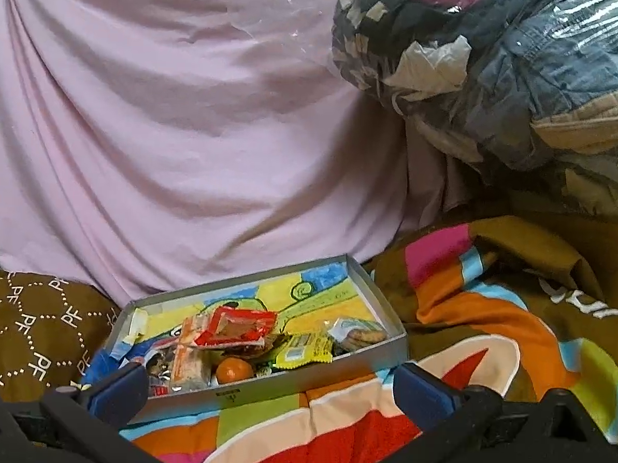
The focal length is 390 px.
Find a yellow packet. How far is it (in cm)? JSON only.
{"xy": [309, 347], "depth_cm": 36.1}
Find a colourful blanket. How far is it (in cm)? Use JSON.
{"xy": [496, 302], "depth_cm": 33.2}
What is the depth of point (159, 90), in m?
0.567
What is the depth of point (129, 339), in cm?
51.6
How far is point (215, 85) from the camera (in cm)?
57.0
